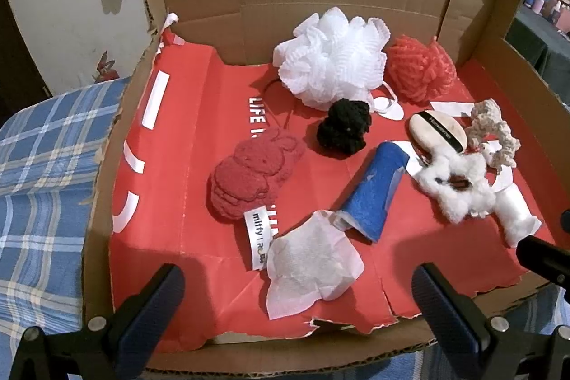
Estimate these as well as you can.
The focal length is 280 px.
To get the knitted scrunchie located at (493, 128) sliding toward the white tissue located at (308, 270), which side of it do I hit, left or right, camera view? Right.
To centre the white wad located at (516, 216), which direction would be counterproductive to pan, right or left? Left.
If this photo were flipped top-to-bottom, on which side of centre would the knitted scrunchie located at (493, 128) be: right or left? Right.
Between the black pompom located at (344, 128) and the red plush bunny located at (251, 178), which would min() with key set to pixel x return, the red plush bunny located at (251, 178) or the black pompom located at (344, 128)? The red plush bunny.
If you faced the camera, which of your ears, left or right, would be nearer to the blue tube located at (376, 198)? Left.
